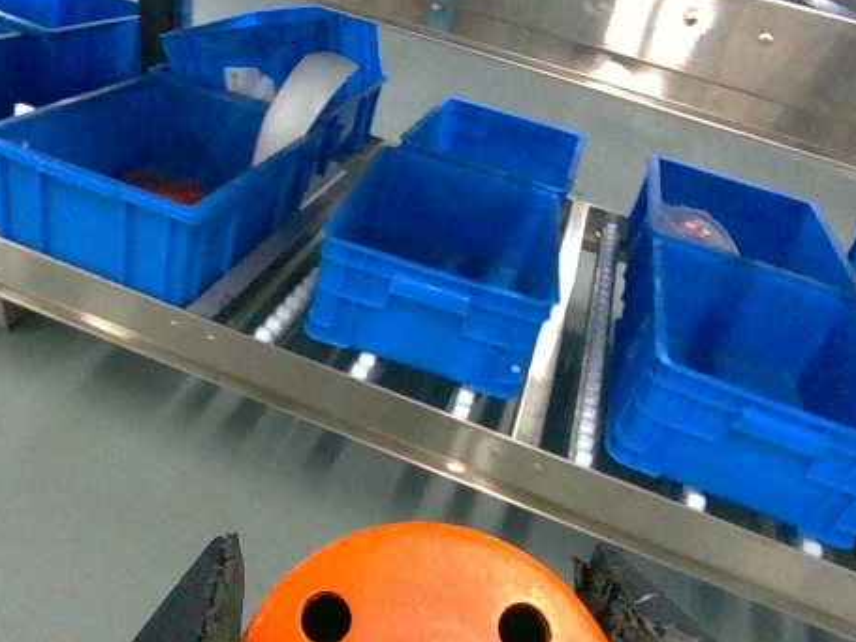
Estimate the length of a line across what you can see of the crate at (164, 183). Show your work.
Actual span ≈ 44.2 cm
Edges: (4, 121), (276, 227)
Span in the image = √((276 − 4)² + (227 − 121)²) = 292 px
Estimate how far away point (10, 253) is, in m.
1.108
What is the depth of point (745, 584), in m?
0.951
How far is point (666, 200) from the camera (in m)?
1.620
